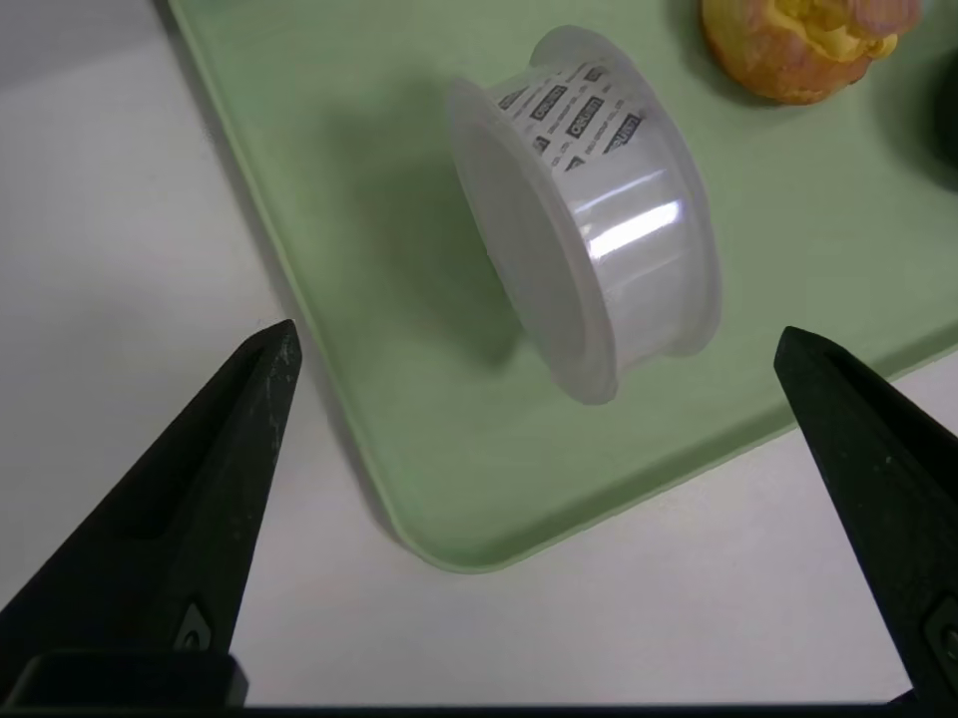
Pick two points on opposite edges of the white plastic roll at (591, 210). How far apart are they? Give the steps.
Actual span ≈ 8.5 cm
Edges: (523, 73), (663, 353)
Apparent span = √((663 − 523)² + (353 − 73)²) = 313 px
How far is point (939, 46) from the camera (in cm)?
28.4
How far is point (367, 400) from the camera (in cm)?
24.3
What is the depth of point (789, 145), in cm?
27.2
